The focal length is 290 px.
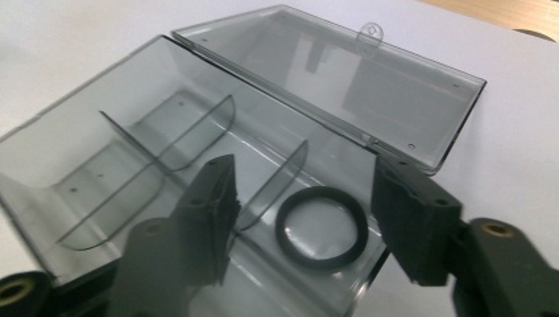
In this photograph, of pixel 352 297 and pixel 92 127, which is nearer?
pixel 352 297

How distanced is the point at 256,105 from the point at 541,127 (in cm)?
17.6

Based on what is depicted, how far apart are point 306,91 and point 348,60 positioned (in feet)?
0.15

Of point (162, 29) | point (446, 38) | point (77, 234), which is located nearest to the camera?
point (77, 234)

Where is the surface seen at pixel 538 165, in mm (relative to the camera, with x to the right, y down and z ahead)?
(149, 4, 163)

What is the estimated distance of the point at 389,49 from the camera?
223 millimetres

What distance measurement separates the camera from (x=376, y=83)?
0.20m

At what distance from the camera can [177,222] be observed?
0.07 meters

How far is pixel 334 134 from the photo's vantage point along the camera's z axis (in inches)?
5.42

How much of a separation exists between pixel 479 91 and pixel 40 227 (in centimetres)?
26.8

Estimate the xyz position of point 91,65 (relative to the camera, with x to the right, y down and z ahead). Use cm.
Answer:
(-16.2, -8.0, 24.6)

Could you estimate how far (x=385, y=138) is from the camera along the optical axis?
18.1 centimetres

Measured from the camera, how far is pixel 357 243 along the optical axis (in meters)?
0.14

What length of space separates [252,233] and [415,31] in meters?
0.21

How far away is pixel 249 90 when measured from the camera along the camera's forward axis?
0.16 meters

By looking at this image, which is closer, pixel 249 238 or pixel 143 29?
pixel 249 238

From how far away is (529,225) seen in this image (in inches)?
5.76

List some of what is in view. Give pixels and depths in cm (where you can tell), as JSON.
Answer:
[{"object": "black ring", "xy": [321, 229]}, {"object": "hinged lid", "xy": [343, 73], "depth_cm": 21.3}, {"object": "smoky clear box", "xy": [125, 141]}]
